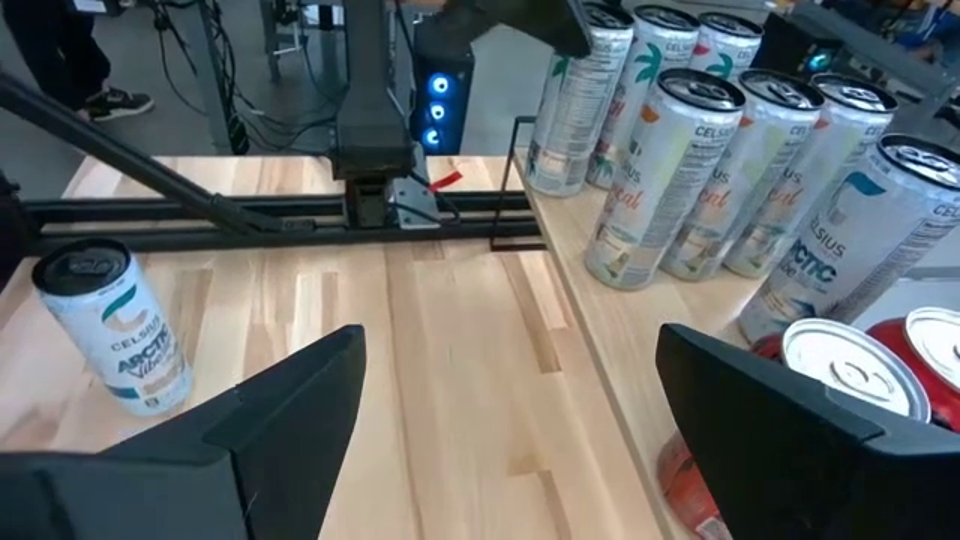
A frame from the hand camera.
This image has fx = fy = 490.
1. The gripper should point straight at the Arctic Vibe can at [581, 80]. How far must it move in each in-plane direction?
right: 7.0 cm, up: 5.8 cm
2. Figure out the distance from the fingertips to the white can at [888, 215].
26.3 cm
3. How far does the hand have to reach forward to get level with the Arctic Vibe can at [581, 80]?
31.0 cm
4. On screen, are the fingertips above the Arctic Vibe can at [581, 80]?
no
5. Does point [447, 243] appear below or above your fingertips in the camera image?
above
